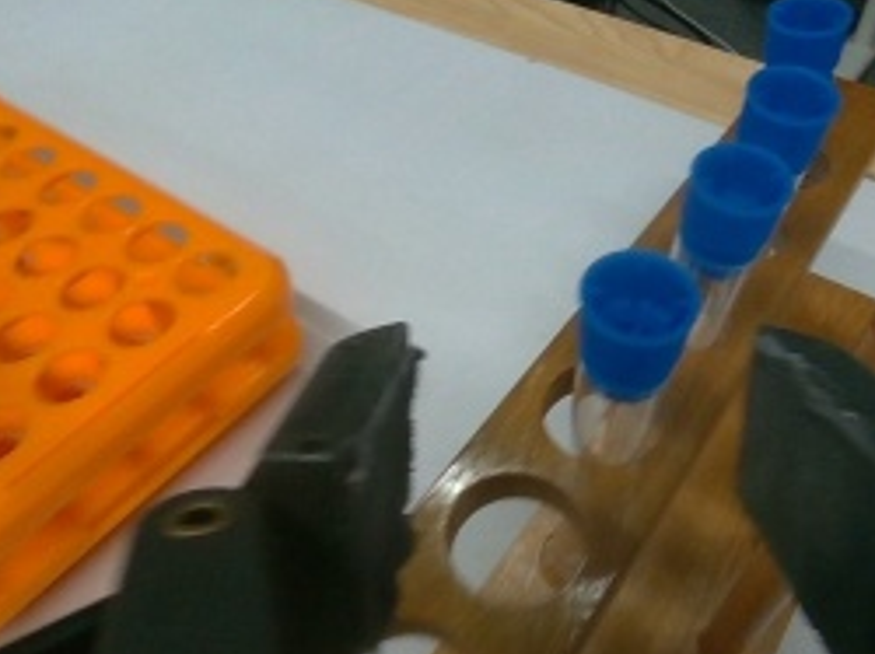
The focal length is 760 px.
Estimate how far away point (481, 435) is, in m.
0.14
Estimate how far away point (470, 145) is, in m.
0.33
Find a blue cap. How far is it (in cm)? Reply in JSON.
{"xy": [642, 295], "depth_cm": 10.5}
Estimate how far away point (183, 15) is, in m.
0.41
